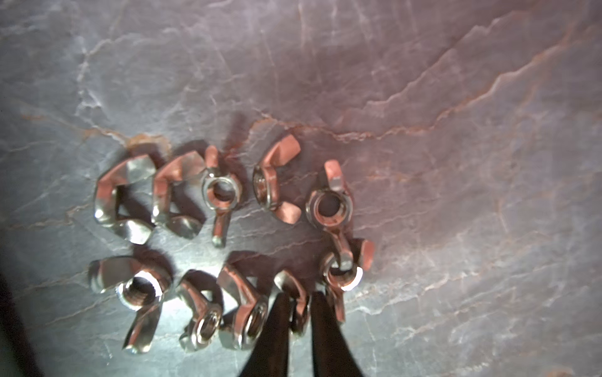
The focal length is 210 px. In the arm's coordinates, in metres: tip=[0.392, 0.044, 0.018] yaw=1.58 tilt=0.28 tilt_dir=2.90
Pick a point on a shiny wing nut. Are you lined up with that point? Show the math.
Shiny wing nut: at (287, 283)
Going straight down, the gripper lands at: (298, 306)
Offset right in the picture ≈ -0.006 m
Offset up in the picture ≈ 0.010 m
Picture right, in the arm's axes = (cos(yaw), sin(yaw)) = (cos(1.58), sin(1.58)) = (-0.009, 1.000)
Picture up, in the arm's axes = (-sin(yaw), cos(yaw)) = (-1.000, -0.009)
Move = offset right × picture right + offset up × picture up = -0.006 × (-0.009, 1.000) + 0.010 × (-1.000, -0.009) = (-0.010, -0.006) m
New position = tip + move = (0.392, 0.044) + (-0.010, -0.006) = (0.382, 0.038) m
Length of the move = √((-0.010)² + (-0.006)²) = 0.012 m
Lined up (within 0.02 m)? 0.012 < 0.02, so yes
